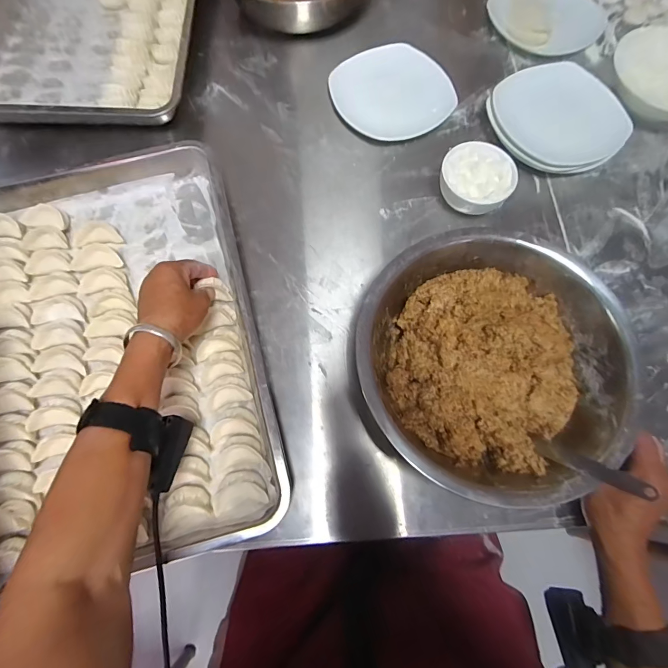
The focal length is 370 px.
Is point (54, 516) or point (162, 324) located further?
point (162, 324)

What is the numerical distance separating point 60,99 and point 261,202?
38.5cm

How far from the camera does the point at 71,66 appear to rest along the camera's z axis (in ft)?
2.039

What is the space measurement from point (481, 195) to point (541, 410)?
28.2cm

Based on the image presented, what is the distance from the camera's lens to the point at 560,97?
0.558 m

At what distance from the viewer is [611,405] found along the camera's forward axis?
38.3cm

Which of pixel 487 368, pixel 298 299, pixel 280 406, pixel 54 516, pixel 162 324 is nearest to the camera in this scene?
pixel 54 516

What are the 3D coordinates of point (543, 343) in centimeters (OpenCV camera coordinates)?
(20.7, 1.0, 36.9)

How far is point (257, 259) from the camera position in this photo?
0.507 metres

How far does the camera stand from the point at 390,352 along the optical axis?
0.455 metres

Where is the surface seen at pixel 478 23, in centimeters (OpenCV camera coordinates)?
(25.6, -54.8, 66.2)

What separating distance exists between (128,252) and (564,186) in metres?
0.626

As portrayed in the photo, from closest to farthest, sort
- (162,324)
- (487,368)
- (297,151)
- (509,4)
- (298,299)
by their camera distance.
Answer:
(162,324) < (487,368) < (298,299) < (297,151) < (509,4)

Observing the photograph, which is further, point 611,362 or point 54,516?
point 611,362

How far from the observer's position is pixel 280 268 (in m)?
0.508

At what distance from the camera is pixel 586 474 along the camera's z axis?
13.49 inches

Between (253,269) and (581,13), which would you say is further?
(581,13)

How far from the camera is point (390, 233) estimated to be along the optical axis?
52.2 centimetres

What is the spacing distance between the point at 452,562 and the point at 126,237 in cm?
59.0

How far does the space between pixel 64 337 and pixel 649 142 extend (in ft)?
2.862

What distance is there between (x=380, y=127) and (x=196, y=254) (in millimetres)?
337

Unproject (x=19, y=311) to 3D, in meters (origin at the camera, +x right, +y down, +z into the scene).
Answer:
(-0.387, -0.027, 0.461)

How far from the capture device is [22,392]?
0.426m
